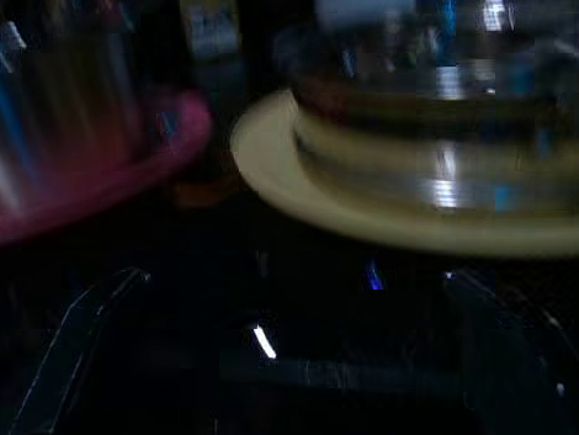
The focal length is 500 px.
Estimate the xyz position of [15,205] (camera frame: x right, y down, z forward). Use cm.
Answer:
(-12.9, -0.6, 23.0)

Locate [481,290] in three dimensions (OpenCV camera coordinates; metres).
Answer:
(0.033, 0.013, 0.090)

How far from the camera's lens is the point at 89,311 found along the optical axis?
0.256ft

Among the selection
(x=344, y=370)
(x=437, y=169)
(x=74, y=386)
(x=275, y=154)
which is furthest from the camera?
(x=275, y=154)

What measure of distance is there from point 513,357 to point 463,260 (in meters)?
0.094

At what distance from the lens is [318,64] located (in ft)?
0.730

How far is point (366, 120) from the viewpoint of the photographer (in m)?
0.178

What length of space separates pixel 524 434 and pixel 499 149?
104 mm

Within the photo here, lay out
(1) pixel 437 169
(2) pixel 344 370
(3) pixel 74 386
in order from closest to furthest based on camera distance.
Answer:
1. (3) pixel 74 386
2. (2) pixel 344 370
3. (1) pixel 437 169

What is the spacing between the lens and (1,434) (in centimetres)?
5.9

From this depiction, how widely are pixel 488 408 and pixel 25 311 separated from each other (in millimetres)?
160

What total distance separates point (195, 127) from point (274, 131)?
0.051m

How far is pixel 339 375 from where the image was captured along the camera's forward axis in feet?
0.455

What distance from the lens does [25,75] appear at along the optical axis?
0.214 m

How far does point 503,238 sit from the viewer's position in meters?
0.153

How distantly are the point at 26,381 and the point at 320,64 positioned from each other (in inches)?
7.41

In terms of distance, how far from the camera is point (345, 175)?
19.5cm

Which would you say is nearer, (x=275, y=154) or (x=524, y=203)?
(x=524, y=203)

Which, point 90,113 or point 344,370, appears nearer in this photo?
point 344,370

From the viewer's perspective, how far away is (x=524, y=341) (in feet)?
0.250

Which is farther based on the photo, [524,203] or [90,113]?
[90,113]

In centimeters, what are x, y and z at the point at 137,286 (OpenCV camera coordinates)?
(-2.9, 1.3, 9.4)

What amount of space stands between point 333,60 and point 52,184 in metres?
0.145
